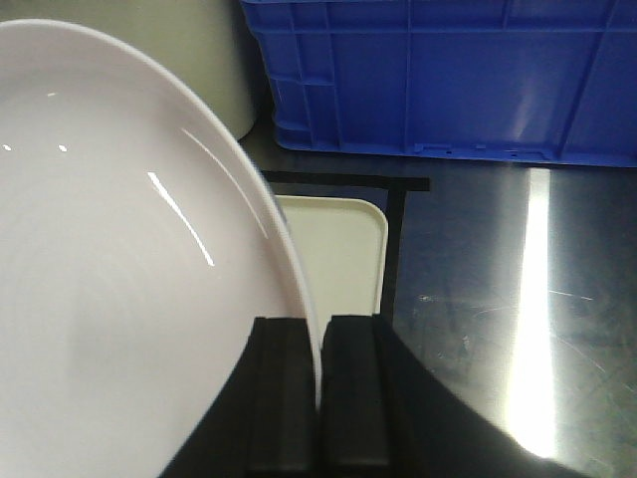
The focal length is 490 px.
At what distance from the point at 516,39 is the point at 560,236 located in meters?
0.162

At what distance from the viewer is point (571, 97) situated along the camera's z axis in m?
0.406

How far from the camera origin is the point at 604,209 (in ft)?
1.380

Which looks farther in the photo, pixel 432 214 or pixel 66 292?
pixel 432 214

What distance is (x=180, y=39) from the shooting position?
1.413 ft

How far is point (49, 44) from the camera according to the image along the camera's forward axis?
14.6cm

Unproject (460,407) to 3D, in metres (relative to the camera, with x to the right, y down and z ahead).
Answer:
(0.023, 0.029, 0.078)

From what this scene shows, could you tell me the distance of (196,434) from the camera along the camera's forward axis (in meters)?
0.075

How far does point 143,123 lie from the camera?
0.154m

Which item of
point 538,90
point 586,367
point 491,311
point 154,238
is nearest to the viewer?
point 154,238

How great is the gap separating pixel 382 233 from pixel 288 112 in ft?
0.515

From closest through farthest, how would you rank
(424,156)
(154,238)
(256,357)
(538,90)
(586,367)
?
1. (256,357)
2. (154,238)
3. (586,367)
4. (538,90)
5. (424,156)

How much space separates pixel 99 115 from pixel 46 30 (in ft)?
0.091

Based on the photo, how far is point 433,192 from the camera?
0.457 m

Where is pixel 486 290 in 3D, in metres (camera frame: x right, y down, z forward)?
(0.133, 0.053, 0.387)

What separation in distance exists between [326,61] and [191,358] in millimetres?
330

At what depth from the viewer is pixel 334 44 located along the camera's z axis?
1.361 feet

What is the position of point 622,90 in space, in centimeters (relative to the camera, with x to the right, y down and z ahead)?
(24.0, -10.4, 39.0)

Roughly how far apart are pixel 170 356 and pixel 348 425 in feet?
0.321

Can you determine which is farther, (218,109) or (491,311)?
(218,109)

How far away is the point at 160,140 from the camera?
15.4 cm

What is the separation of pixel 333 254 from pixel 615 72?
0.261 metres

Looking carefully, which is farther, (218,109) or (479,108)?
(218,109)
